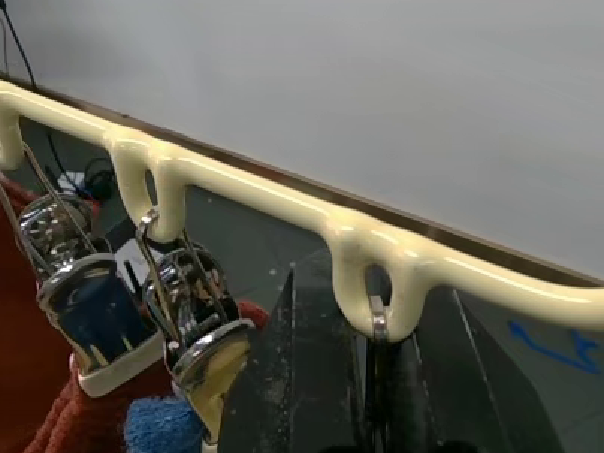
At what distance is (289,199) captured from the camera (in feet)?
0.241

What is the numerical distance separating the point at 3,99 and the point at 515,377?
3.86 inches

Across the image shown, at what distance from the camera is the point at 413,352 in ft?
0.228

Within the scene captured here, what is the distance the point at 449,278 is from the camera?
0.068 m

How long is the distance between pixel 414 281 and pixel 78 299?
0.066 metres

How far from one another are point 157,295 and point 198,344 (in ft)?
0.038

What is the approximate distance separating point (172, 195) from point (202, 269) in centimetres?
2.5

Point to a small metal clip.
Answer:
[378,343]

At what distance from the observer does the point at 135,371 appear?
0.114 m

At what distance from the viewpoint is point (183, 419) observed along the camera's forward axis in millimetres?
94

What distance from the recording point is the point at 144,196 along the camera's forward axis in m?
0.090

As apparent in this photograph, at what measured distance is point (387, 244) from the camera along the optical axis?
0.227 feet

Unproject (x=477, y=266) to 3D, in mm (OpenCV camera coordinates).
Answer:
(20, 5, 67)

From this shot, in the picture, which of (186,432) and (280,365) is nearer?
(280,365)

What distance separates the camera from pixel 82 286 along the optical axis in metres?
0.106

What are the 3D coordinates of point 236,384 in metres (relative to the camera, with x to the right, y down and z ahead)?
(-0.007, 0.018, 0.067)

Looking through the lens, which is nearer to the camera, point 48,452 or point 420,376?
point 420,376
